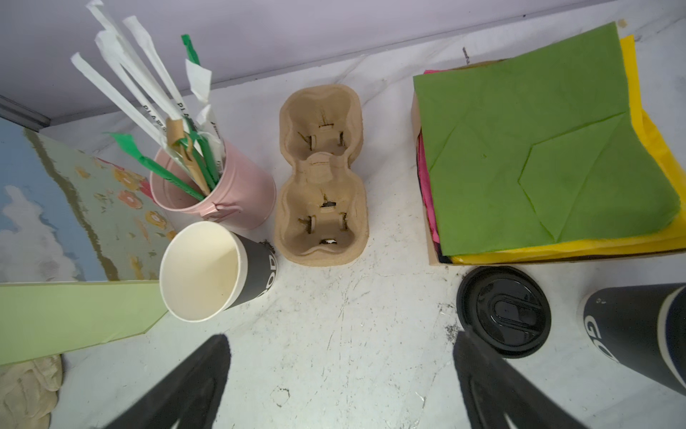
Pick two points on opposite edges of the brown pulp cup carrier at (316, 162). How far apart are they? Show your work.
Actual size ≈ 21.4 cm
Edges: (312, 87), (323, 266)
Apparent size = √((323 − 312)² + (266 − 87)²) = 179 px
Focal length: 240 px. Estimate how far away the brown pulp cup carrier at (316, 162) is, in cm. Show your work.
Distance from the camera = focal length × actual size ÷ apparent size = 240 × 21.4 ÷ 179 = 28.7 cm
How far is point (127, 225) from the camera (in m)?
0.299
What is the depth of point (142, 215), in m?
0.339
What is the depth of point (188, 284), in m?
0.254
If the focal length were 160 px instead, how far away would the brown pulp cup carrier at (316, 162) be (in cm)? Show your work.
Distance from the camera = focal length × actual size ÷ apparent size = 160 × 21.4 ÷ 179 = 19.1 cm
